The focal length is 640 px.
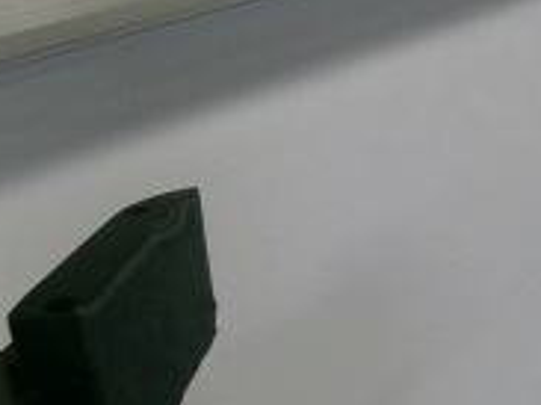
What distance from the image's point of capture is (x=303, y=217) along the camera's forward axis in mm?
217

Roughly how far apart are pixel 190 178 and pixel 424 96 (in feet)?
0.333

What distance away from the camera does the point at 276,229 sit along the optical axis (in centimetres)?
21.3

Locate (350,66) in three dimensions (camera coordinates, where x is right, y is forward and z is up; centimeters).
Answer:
(3.3, 26.4, 5.5)

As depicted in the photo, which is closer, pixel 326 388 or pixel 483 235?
pixel 326 388

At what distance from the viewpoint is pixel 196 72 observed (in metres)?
0.252

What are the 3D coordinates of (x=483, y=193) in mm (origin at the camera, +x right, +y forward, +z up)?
(79, 231, 4)

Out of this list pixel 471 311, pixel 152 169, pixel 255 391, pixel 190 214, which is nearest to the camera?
pixel 190 214

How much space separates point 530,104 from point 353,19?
3.35 inches

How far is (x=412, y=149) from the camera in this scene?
0.789 ft

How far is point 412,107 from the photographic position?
0.254 metres

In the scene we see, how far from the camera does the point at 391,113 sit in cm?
25.1

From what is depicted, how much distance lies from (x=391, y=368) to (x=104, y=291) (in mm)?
126

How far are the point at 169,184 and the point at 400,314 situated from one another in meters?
0.086

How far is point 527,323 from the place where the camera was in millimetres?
198

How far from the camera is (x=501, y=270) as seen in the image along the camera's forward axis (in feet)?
0.691

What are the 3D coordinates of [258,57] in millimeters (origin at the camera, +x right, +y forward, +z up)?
(-3, 261, 56)

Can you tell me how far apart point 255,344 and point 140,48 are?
5.01 inches

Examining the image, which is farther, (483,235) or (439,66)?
(439,66)

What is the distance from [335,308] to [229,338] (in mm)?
33

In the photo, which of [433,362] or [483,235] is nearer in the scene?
[433,362]

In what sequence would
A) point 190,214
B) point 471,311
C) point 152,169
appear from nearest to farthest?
point 190,214 → point 471,311 → point 152,169

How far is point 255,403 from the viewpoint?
0.177m
